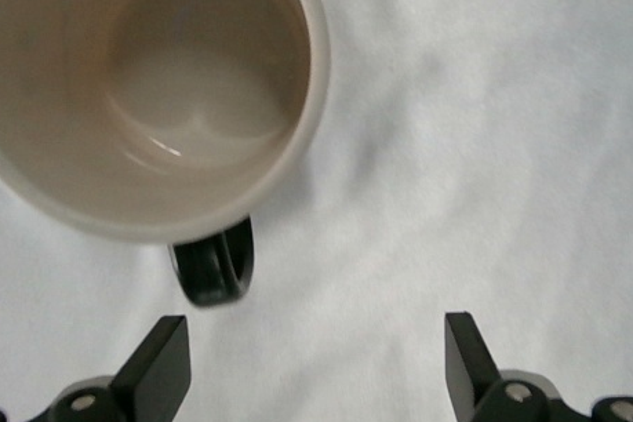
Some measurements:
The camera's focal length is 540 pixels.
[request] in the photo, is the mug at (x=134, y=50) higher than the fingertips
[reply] Yes.
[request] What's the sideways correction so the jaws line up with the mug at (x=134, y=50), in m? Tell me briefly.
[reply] Should be 0.075 meters left.
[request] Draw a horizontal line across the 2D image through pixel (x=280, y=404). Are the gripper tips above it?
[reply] Yes.
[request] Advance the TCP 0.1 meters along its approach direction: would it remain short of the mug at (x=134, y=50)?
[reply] No.
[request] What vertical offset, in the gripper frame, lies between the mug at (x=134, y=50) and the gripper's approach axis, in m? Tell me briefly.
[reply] About 0.087 meters up.
